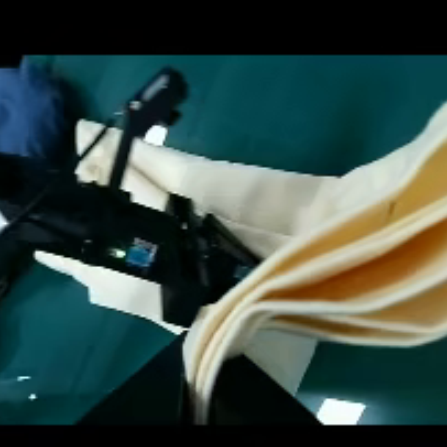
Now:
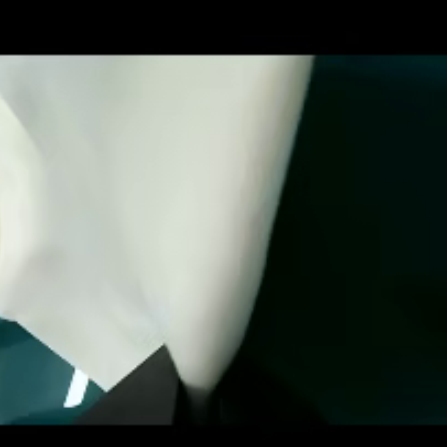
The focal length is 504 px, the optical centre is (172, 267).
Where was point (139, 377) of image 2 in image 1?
on the gripper
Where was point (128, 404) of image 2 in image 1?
on the gripper
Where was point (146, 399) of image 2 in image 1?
on the gripper
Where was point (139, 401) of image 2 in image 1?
on the gripper
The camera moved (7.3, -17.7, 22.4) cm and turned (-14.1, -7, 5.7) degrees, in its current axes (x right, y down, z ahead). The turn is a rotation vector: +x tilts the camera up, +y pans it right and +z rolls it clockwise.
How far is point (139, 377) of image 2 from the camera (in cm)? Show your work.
Same point in image 1: it moves with the camera, so can't triangulate
Depth by eye ≈ 12.9 cm
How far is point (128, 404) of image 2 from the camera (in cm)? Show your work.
Same point in image 1: it moves with the camera, so can't triangulate
Depth by eye ≈ 11.4 cm
